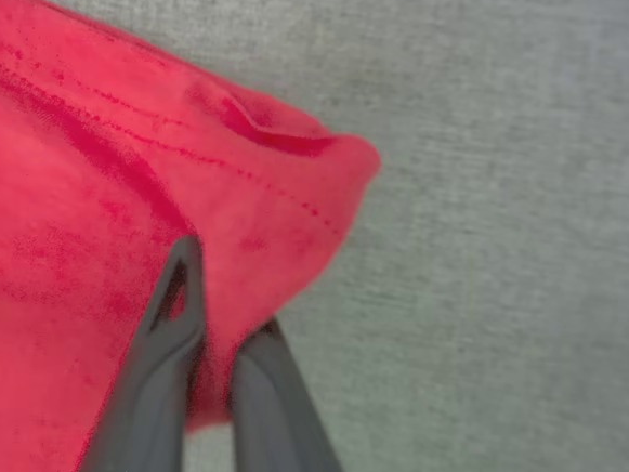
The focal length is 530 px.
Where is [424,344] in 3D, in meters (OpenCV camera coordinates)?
(0.029, 0.029, 0.153)

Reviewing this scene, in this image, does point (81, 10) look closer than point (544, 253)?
Yes

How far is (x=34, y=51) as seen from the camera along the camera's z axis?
0.421ft

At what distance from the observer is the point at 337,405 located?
0.15m

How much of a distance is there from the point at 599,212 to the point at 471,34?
0.06m

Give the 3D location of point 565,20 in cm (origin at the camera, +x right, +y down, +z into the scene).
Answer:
(6.7, -5.9, 15.7)

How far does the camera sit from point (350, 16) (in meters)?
0.14

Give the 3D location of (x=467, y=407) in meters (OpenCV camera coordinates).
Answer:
(0.040, 0.047, 0.157)

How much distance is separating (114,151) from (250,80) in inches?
1.61

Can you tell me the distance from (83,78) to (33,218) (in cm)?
4.0

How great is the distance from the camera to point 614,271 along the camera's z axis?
0.534 ft

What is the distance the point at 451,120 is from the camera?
0.497 feet

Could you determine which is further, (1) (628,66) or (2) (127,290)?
(1) (628,66)

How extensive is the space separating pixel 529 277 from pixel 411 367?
4.0cm

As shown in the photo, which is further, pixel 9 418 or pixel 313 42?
pixel 313 42

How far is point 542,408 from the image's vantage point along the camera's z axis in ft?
0.53

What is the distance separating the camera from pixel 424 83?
0.15 metres

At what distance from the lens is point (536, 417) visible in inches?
6.34

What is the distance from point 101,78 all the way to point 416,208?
91mm

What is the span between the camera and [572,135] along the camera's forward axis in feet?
0.52

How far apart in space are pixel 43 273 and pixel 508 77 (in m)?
0.14
